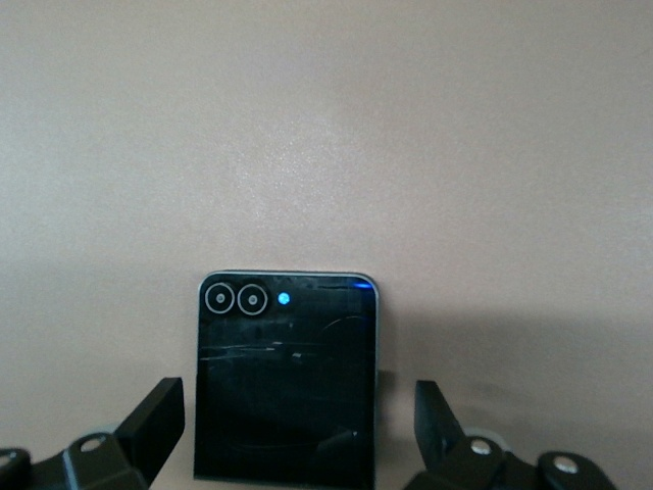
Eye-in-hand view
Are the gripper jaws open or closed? Open
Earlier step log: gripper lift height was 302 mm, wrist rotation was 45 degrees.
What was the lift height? The lift height was 302 mm.
What is the distance between the camera and the phone at [285, 378]? ~0.154 metres.
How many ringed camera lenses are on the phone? There are two ringed camera lenses.
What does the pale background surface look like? It is plain beige with a fine, slightly speckled texture.
For the fingers to point straight at the phone at [285, 378], how much horizontal and vertical travel is needed? 0.006 metres left / 0.009 metres up.
